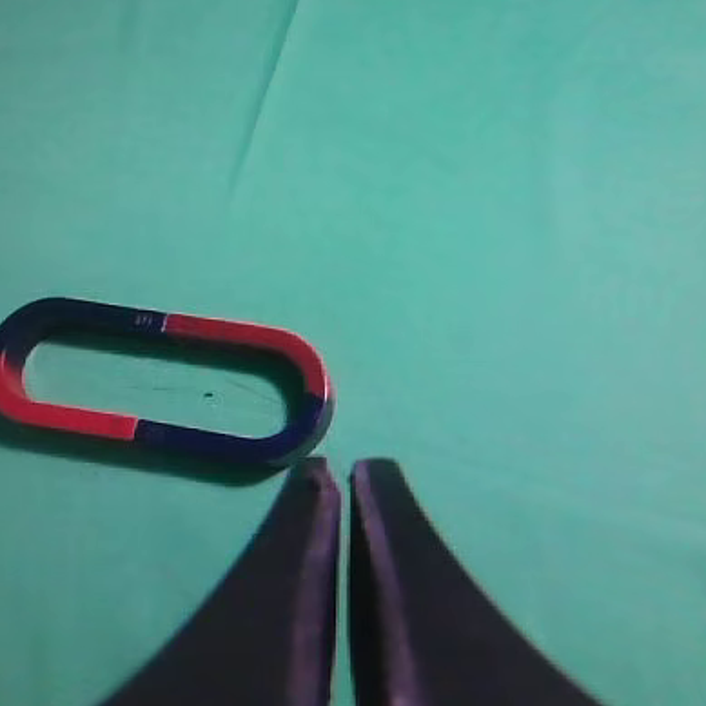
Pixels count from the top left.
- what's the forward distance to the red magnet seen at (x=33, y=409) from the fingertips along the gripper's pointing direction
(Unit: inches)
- 9.5 in
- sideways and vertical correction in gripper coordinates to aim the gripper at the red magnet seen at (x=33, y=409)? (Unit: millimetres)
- 133 mm to the left / 157 mm down
